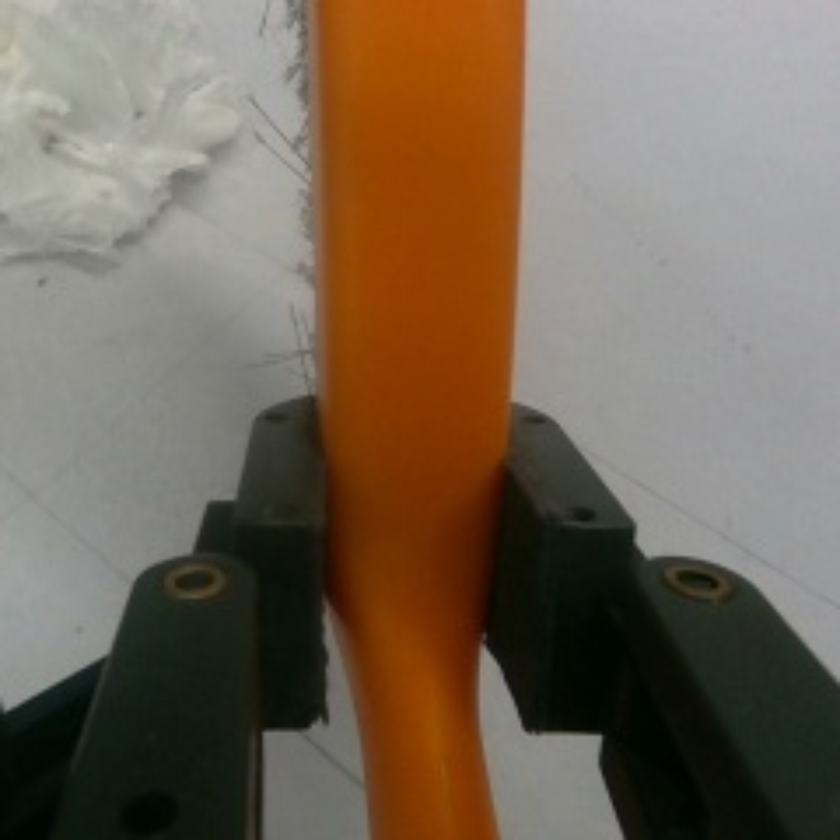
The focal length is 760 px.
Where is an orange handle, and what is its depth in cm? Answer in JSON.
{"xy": [418, 61], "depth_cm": 7.8}
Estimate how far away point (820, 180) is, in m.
0.24
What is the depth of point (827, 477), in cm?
18.3
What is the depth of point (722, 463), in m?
0.18
